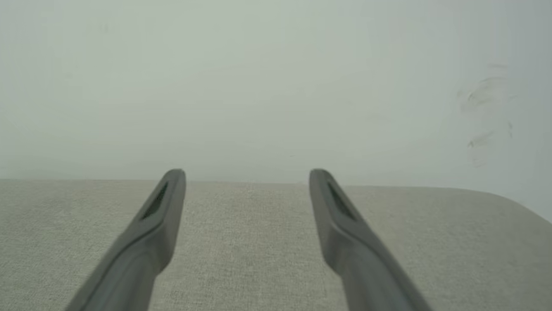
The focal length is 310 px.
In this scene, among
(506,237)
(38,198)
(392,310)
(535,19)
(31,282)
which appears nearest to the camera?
(392,310)

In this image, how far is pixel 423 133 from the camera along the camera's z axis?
2.129 feet

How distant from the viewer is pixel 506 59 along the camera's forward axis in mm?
598

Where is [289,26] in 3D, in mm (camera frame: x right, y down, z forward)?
(24, -240, 585)

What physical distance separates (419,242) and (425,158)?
34.9 cm

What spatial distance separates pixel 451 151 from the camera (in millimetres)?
660

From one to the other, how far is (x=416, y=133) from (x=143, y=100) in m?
0.571

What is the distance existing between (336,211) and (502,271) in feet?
1.093

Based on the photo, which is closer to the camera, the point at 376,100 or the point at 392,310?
the point at 392,310

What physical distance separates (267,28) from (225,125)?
8.23 inches

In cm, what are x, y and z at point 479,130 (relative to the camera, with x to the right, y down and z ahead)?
(39.8, -5.0, 64.3)

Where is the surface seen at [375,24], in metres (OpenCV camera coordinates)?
(0.179, -0.238, 0.582)

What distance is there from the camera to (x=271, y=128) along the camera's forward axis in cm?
65.4

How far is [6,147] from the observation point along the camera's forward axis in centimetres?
69.4

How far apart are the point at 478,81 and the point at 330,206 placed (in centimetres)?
65.2

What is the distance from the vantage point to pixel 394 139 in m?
0.655

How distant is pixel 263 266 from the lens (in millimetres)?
312

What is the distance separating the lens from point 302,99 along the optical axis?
63.1cm

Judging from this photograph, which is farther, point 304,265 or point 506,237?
point 506,237

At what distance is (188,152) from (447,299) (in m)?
0.543

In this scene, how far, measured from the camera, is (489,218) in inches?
16.74

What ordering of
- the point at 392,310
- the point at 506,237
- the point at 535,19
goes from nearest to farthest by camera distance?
the point at 392,310
the point at 506,237
the point at 535,19

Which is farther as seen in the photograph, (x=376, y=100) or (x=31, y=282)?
(x=376, y=100)
